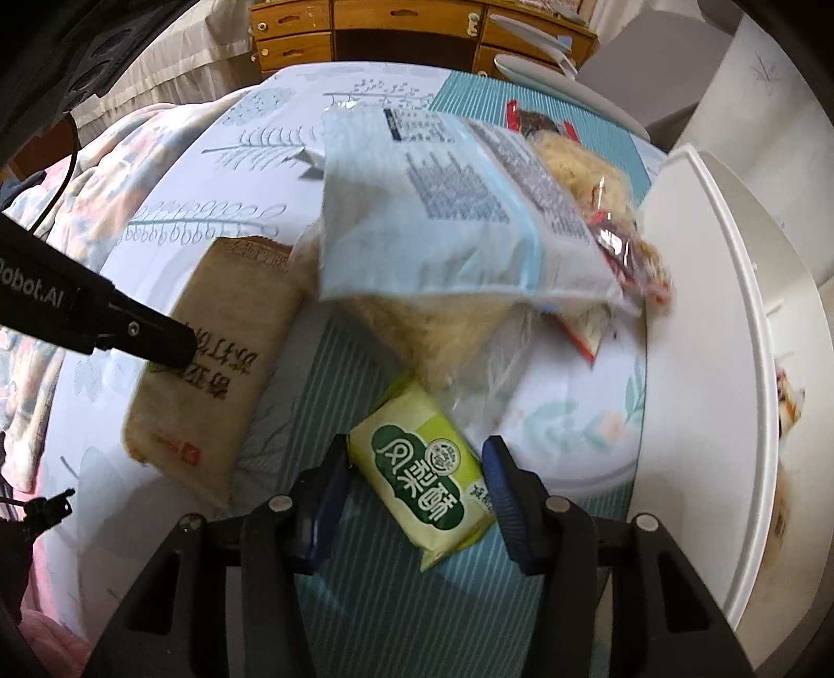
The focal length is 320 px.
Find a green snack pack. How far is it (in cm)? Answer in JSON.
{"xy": [421, 467], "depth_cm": 11.5}
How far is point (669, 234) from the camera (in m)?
0.14
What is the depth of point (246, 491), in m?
0.12
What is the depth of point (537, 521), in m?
0.07
